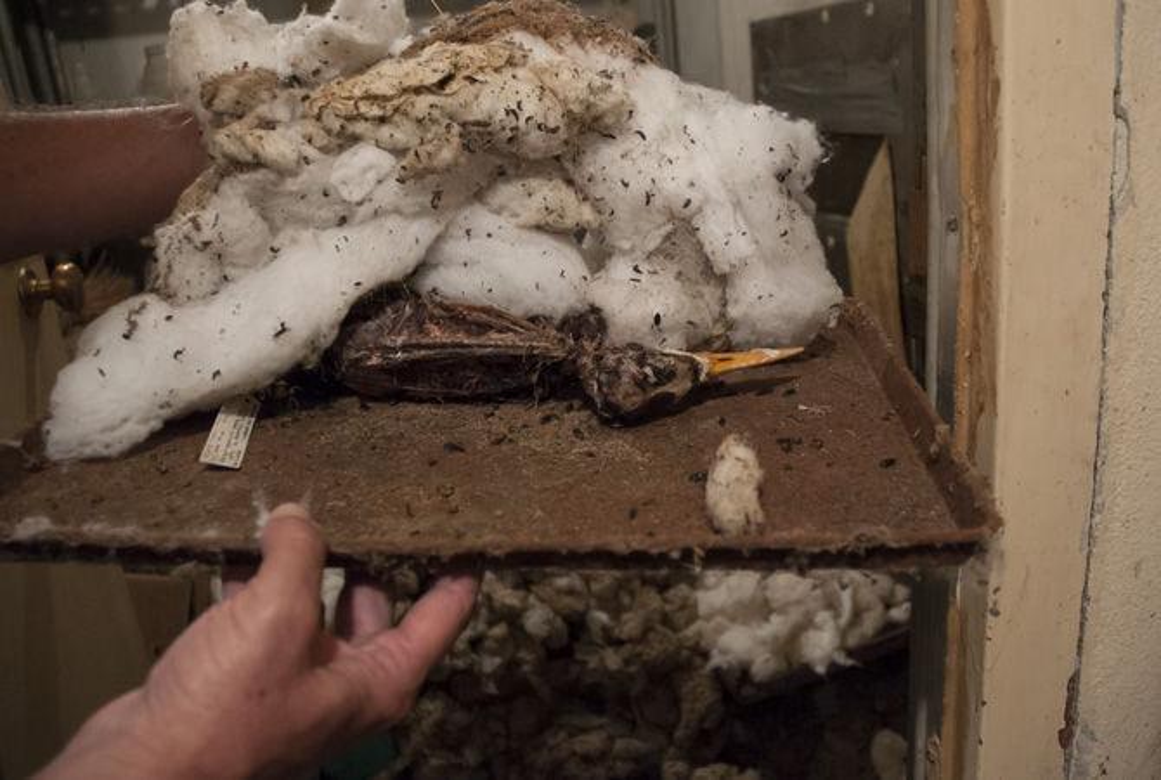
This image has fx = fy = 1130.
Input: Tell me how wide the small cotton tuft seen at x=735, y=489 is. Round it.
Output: That'd be about 0.02 m.
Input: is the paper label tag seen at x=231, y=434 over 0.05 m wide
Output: No.
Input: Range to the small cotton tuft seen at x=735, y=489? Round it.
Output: Approximately 0.46 m.
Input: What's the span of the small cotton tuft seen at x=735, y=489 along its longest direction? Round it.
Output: 0.04 m or so.
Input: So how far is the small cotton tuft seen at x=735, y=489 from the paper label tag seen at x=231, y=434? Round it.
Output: 0.25 m or so.
